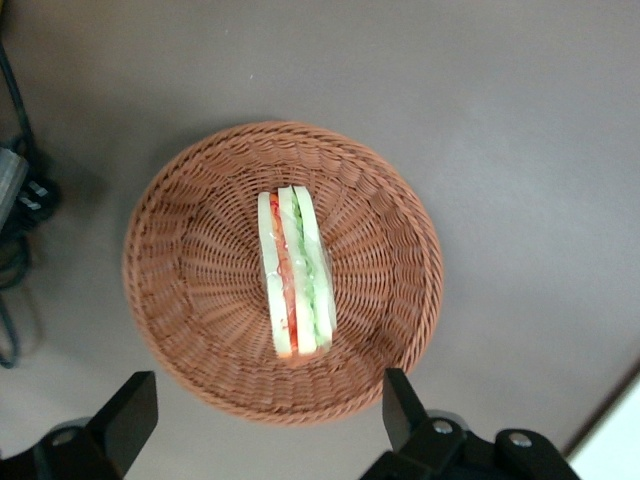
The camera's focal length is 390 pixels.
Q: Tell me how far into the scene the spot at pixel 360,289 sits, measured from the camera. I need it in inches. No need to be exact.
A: Approx. 15 in
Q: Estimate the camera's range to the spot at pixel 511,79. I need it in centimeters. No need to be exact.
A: Approx. 35 cm
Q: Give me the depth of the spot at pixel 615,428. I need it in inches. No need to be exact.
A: Approx. 17 in
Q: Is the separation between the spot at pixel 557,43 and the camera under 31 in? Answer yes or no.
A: Yes
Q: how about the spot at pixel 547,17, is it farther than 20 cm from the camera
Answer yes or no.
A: Yes
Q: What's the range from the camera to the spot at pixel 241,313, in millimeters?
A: Approx. 404 mm
